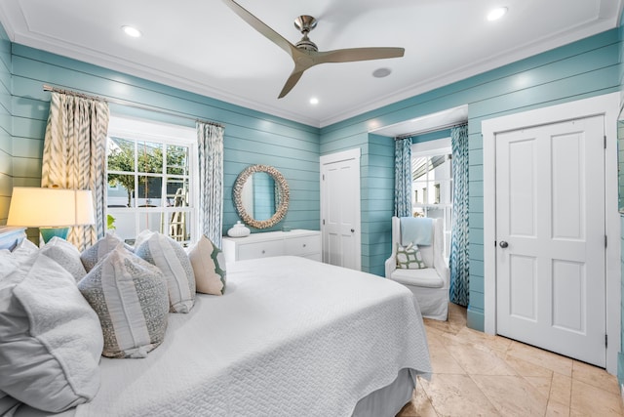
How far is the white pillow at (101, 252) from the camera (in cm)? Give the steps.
Edges: (84, 267), (131, 246)
Real size ≈ 25.0 cm
Apparent size = √((131 − 84)² + (267 − 246)²) = 51 px
Focal length ≈ 280 px
Depth = focal length × real size / apparent size = 280 × 25.0 / 51 = 137.3 cm
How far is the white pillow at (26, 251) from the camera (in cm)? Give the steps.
Edges: (15, 260), (33, 242)
Real size ≈ 11.7 cm
Apparent size = √((33 − 15)² + (260 − 242)²) = 25 px
Depth = focal length × real size / apparent size = 280 × 11.7 / 25 = 131.0 cm
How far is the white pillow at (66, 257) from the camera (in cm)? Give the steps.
Edges: (48, 241), (86, 274)
Real size ≈ 21.0 cm
Apparent size = √((86 − 48)² + (274 − 241)²) = 50 px
Depth = focal length × real size / apparent size = 280 × 21.0 / 50 = 117.6 cm
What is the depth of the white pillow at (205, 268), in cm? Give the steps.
Edges: (202, 235), (215, 295)
Real size ≈ 37.2 cm
Apparent size = √((215 − 202)² + (295 − 235)²) = 61 px
Depth = focal length × real size / apparent size = 280 × 37.2 / 61 = 170.8 cm
